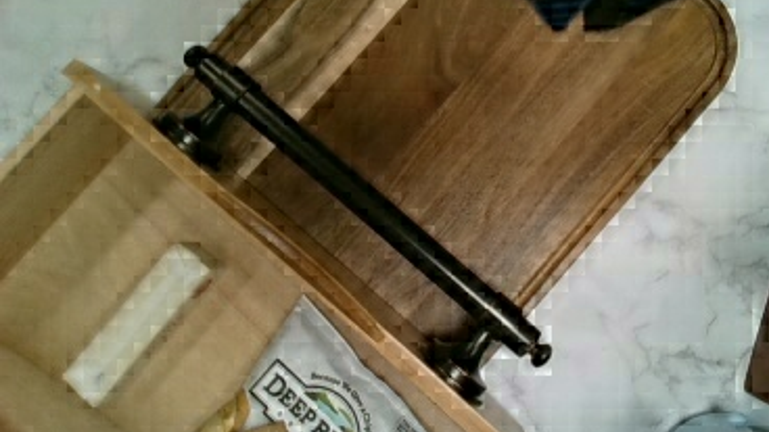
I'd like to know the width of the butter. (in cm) roughly 2.9 cm
